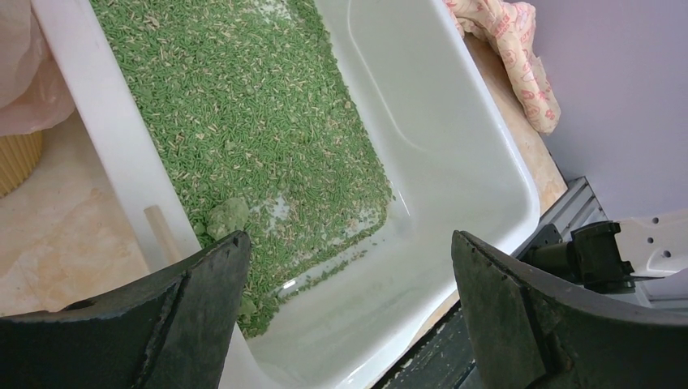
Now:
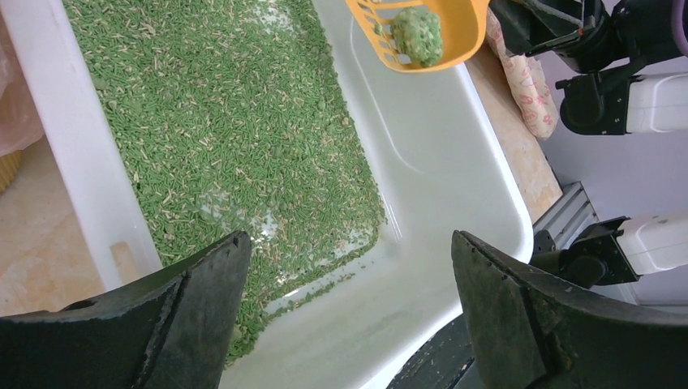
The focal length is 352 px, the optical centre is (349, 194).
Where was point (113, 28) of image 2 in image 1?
[120, 21]
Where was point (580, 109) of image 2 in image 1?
moved
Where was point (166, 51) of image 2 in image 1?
[171, 42]
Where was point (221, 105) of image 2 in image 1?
[227, 92]
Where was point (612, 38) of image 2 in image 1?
moved
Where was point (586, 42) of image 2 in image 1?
moved
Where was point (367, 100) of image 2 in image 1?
[368, 83]
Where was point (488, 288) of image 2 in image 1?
on the gripper
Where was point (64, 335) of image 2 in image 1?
on the gripper
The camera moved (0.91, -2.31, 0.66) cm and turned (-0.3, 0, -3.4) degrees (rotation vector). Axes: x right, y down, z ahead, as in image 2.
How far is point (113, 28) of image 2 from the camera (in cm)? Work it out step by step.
Match in image 1: (120, 21)
Lens distortion: small
Without the rotation = (120, 21) rotated by (0.3, 0, 3.4) degrees = (130, 5)
Disparity in y = 5 - 28 = -23 px
Pixels from centre = 5 - 194 = -189 px
Depth = (focal length · move down - pixels from centre · move ahead) / disparity = (352 · (-2.31) - (-189) · 0.66) / (-23) = (-813.12 - (-124.74)) / (-23) = -688.38 / (-23) = 29.9 cm
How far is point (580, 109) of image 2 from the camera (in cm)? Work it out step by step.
Match in image 1: it moved, so can't triangulate
Depth ≈ 38.6 cm
